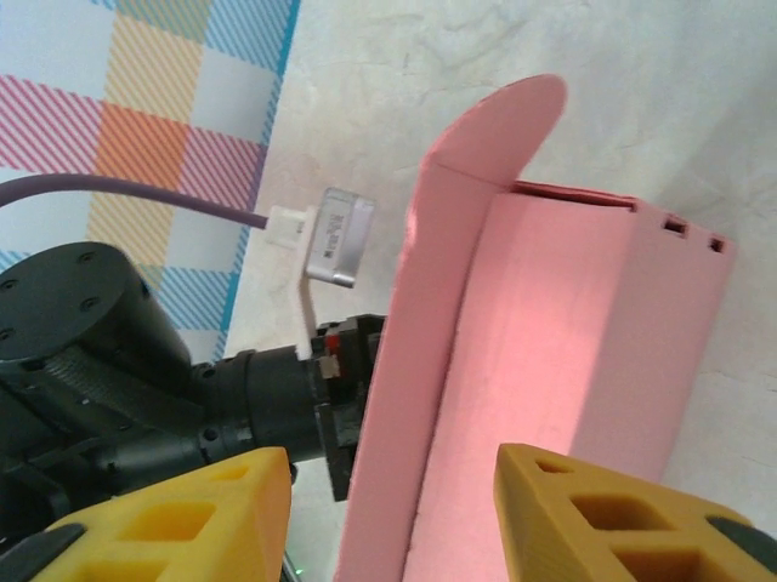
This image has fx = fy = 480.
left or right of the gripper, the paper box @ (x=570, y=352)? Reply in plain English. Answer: Aligning the TCP with the paper box @ (x=570, y=352) requires a shift to the right.
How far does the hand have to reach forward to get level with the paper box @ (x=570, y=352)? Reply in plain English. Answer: To be level with the paper box @ (x=570, y=352), the gripper must still advance 40 millimetres.
